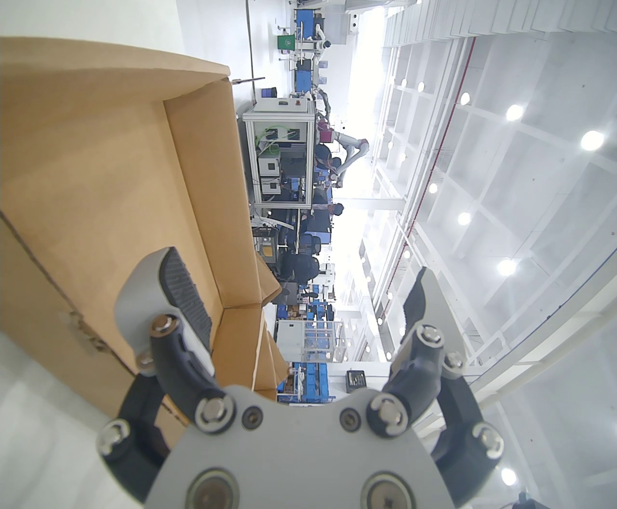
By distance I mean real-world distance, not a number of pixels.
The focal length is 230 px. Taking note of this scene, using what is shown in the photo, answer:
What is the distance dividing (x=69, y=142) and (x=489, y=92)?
12.230ft

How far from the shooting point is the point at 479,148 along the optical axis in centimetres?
266.3

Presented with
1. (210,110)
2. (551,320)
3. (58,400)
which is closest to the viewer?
(58,400)

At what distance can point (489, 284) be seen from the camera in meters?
2.589

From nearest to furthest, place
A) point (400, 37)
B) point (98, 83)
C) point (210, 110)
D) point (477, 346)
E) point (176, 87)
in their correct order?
point (98, 83)
point (176, 87)
point (210, 110)
point (477, 346)
point (400, 37)

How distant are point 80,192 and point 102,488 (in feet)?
0.634

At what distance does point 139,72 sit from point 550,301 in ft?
9.250

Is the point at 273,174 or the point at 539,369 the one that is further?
the point at 273,174

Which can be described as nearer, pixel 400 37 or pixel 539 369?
pixel 539 369

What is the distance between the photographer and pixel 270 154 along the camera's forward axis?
285.2 centimetres

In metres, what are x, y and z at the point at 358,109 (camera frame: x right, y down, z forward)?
(1.241, -3.151, 4.800)

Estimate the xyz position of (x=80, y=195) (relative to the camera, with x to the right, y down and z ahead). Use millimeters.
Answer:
(-129, -36, 128)

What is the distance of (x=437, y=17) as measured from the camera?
8.723ft

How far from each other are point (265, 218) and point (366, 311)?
3172 millimetres

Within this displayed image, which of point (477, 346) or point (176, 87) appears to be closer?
point (176, 87)

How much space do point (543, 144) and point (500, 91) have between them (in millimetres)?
876

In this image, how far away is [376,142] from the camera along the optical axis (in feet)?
16.461

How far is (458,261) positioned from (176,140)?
3674 mm

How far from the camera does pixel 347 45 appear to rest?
4.264 metres

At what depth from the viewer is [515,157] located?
2.202m

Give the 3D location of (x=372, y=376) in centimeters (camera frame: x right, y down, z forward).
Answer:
(184.8, 305.9, 584.2)

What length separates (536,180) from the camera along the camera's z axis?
198.6cm

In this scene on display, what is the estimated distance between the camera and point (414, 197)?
381.0 cm
